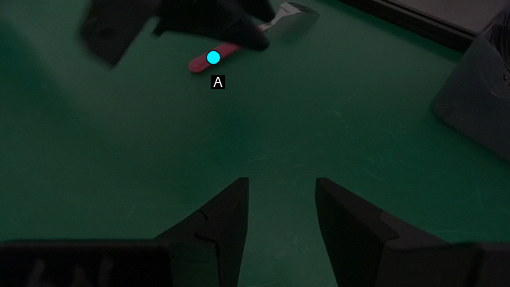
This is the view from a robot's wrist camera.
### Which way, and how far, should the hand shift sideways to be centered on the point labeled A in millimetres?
59mm to the left

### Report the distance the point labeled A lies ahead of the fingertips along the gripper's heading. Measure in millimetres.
Approximately 214mm

